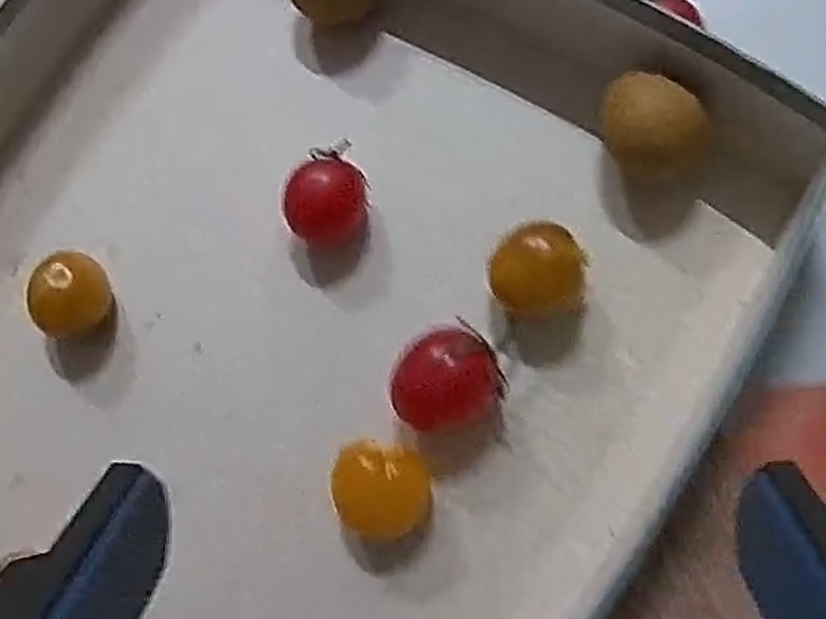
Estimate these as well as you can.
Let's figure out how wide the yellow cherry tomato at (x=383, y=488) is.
2 cm.
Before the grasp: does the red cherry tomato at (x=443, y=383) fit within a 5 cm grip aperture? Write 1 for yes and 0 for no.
1
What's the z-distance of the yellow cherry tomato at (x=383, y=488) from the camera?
17 cm.
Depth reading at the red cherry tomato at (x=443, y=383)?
17 cm.
